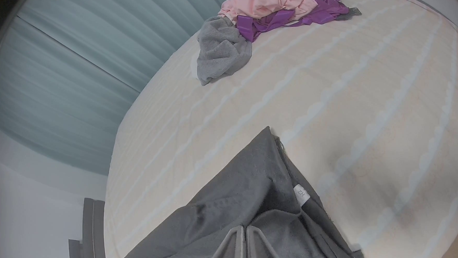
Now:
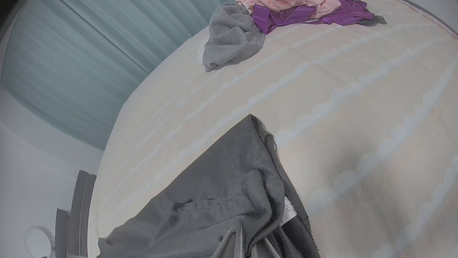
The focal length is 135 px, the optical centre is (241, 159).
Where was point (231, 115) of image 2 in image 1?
[237, 124]
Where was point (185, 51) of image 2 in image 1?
[174, 67]
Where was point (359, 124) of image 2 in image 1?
[347, 116]
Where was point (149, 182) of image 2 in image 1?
[168, 196]
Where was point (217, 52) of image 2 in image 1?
[210, 66]
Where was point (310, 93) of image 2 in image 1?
[303, 96]
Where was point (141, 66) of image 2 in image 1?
[130, 85]
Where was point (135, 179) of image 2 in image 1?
[152, 196]
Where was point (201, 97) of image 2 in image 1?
[204, 110]
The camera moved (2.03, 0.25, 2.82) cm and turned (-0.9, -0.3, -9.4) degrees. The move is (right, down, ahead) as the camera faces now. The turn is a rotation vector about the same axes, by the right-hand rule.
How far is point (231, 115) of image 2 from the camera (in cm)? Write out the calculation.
In image 1: (237, 124)
Lens distortion: small
Without the rotation = (237, 124) rotated by (0.9, 0.3, 9.4) degrees = (244, 122)
Parallax in x = 244 - 231 = 13 px
Pixels from centre = 244 - 241 = 3 px
Depth = (focal length × move right - pixels from centre × move ahead) / parallax = (135 × 2.03 - 3 × 2.82) / 13 = (274.05 - 8.46) / 13 = 265.59 / 13 = 20.4 cm
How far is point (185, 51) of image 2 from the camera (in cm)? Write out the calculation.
In image 1: (174, 67)
Lens distortion: too large to triangulate
Estimated depth ≈ 56.3 cm
